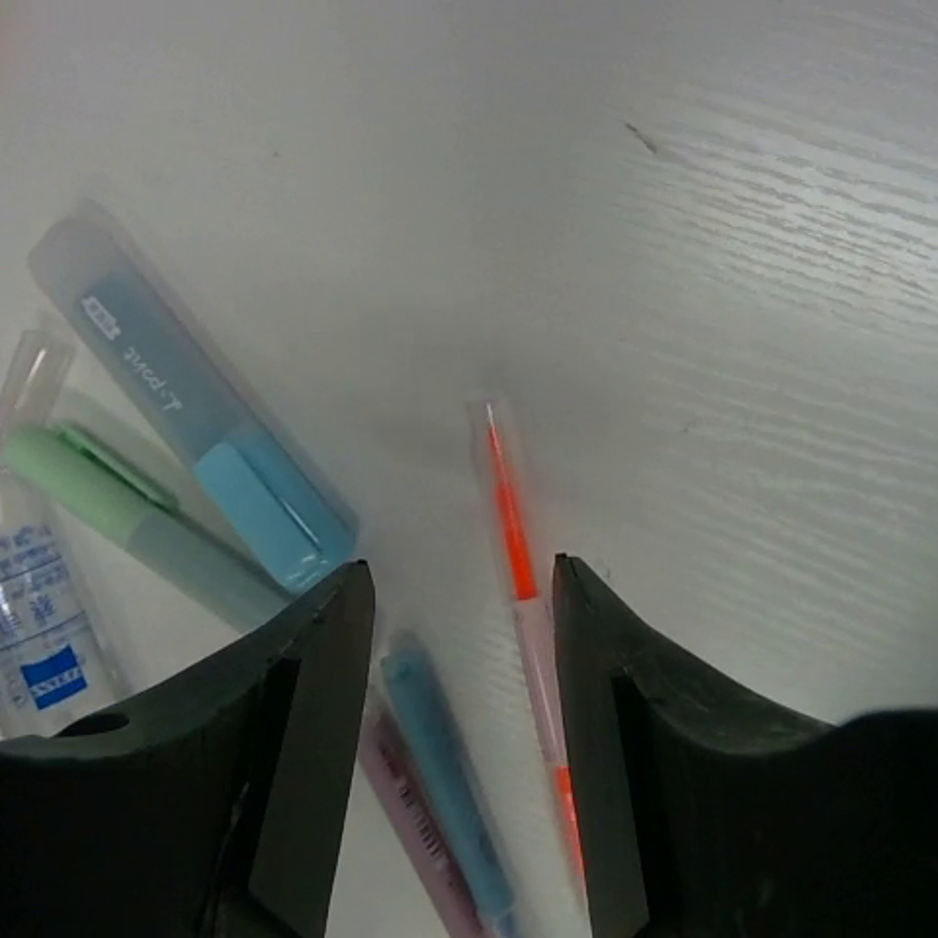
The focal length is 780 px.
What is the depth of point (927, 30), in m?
0.163
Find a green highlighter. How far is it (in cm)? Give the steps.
Location: (65, 460)
Edge pixels: (125, 548), (167, 491)
Apparent size = sqrt((167 - 125)^2 + (548 - 491)^2) = 71 px
True size ≈ 1.9 cm
Depth = focal length * true size / apparent size = 780 * 1.9 / 71 = 20.9 cm
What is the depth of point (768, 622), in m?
0.195
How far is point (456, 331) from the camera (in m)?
0.196
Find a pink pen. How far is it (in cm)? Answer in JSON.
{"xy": [382, 751], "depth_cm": 22.0}
